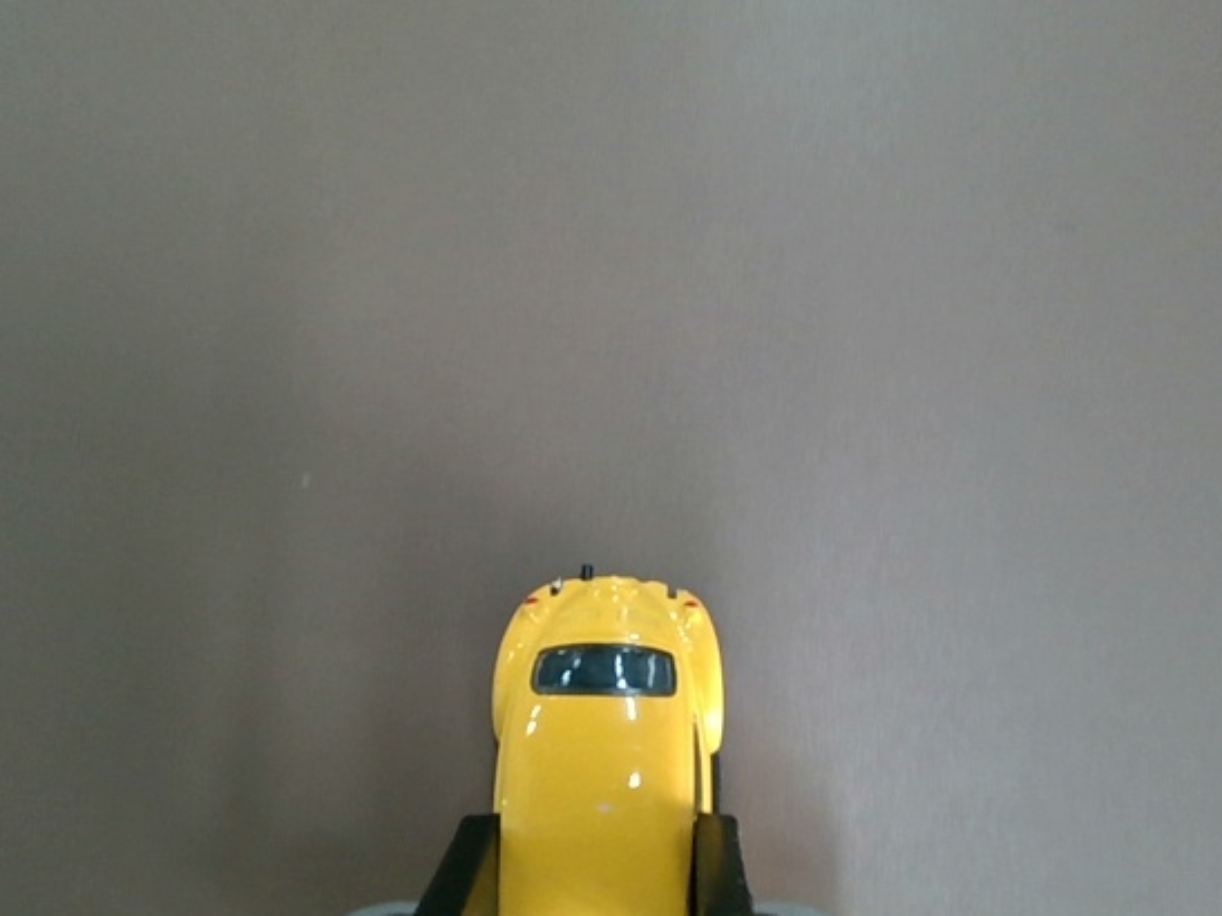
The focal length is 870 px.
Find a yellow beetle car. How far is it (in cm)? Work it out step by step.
Position in the image: (611, 666)
Edges: (497, 812), (693, 823)
Apparent span = sqrt((693 - 497)**2 + (823 - 812)**2) = 196 px
Physical span ~ 3.2 cm
Depth = focal length * physical span / apparent span = 870 * 3.2 / 196 = 14.2 cm
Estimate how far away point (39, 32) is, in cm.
21.9
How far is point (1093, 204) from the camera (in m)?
0.199
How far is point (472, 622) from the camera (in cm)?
18.8
